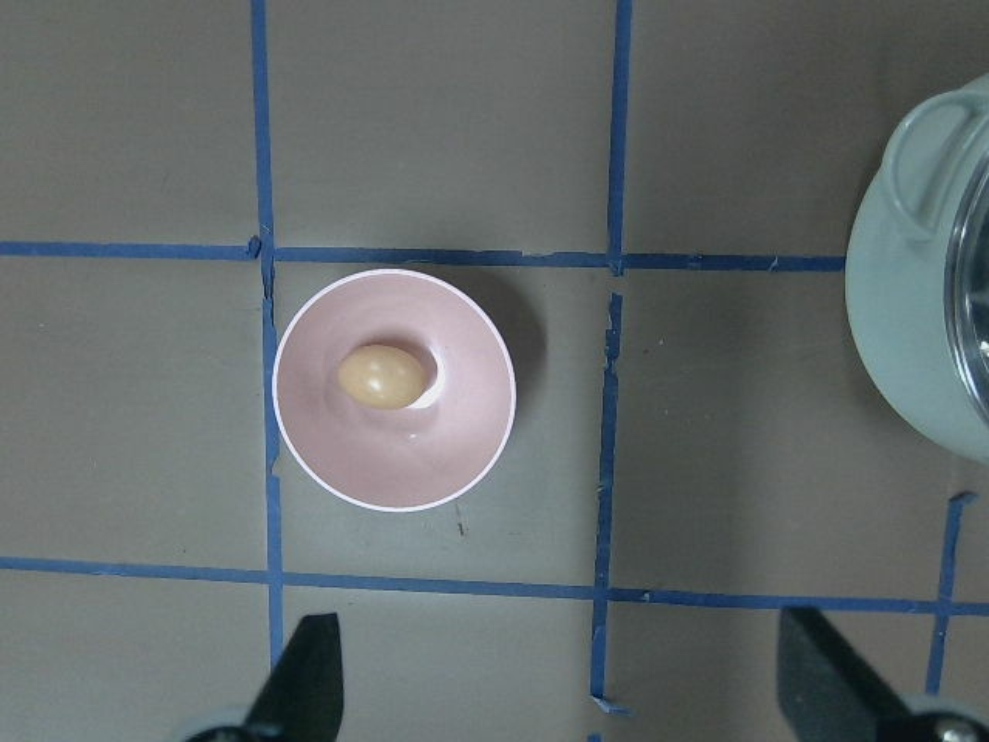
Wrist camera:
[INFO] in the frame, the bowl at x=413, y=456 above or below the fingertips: above
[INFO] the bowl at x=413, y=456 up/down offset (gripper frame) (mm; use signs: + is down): 35
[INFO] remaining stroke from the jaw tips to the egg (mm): 311
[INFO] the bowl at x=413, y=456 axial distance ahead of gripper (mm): 332
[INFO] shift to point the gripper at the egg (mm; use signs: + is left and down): [89, -22]
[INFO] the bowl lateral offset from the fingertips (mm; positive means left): 72
